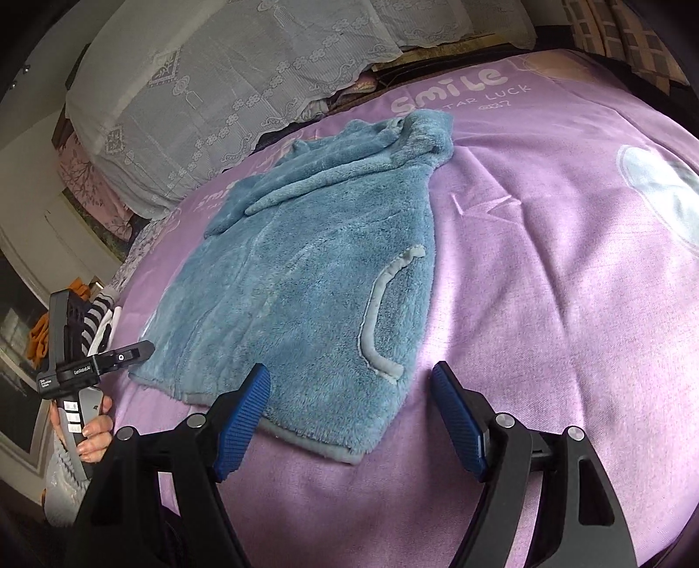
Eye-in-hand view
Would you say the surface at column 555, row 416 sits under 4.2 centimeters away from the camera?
nope
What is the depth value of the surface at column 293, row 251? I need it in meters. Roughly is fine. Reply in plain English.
Measured from the camera, the surface at column 293, row 251 is 0.21 meters away.
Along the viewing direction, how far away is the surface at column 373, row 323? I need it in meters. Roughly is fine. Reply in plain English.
The depth of the surface at column 373, row 323 is 0.13 meters.
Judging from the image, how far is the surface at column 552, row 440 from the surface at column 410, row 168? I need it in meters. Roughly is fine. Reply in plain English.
The distance separating the surface at column 552, row 440 and the surface at column 410, row 168 is roughly 0.21 meters.
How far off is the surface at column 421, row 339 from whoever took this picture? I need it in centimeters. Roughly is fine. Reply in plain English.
The surface at column 421, row 339 lies at roughly 12 centimeters from the camera.
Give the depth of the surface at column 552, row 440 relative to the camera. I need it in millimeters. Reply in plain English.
In camera coordinates, the surface at column 552, row 440 has a depth of 61 millimeters.
